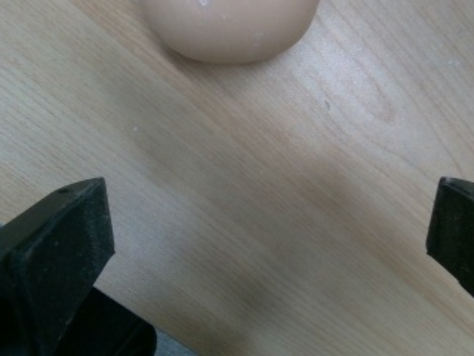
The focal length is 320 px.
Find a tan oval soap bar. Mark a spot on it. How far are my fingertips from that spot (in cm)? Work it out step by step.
Where the fingertips would meet: pixel (276, 202), depth ≈ 11.2 cm
Tan oval soap bar: pixel (219, 31), depth ≈ 9.3 cm
Forward = object depth - fingertip depth = 9.3 - 11.2 = -1.9 cm
Right of the fingertips ≈ -1.8 cm
Down from the fingertips ≈ -5.1 cm
Distance = √(forward² + right² + down²) = √((-1.9)² + (-1.8)² + (-5.1)²) = 5.7 cm
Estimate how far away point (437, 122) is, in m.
0.118
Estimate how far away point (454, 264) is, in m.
0.078
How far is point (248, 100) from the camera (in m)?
0.113
